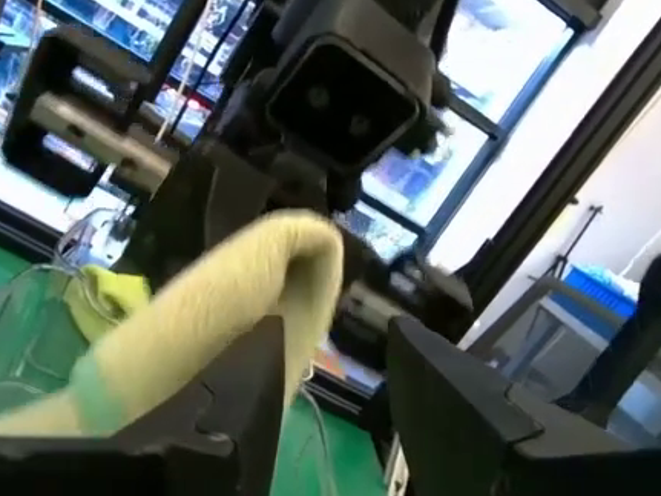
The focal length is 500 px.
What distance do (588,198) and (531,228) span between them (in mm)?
2931

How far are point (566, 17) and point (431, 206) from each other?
4.578 feet

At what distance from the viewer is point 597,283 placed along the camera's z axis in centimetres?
216.2

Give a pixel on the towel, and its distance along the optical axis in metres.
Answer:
(201, 309), 0.103 metres

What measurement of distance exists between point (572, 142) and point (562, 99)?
293.6cm

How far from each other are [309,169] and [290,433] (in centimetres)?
43.5

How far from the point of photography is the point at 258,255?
110mm

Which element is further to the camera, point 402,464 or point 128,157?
point 402,464

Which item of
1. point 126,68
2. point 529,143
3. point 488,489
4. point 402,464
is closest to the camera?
point 488,489

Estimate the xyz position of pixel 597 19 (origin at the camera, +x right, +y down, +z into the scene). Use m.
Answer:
(1.598, -1.383, 3.137)

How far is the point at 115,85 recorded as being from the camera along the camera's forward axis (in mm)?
162

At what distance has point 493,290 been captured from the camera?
608 millimetres

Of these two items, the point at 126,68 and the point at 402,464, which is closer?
the point at 126,68

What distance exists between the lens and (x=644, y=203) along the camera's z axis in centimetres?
318.1

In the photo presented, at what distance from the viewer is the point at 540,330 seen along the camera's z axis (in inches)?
56.25

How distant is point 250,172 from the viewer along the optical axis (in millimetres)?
167

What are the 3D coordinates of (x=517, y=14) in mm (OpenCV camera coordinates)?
(1150, -1452, 3185)

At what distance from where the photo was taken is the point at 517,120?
3.24 metres
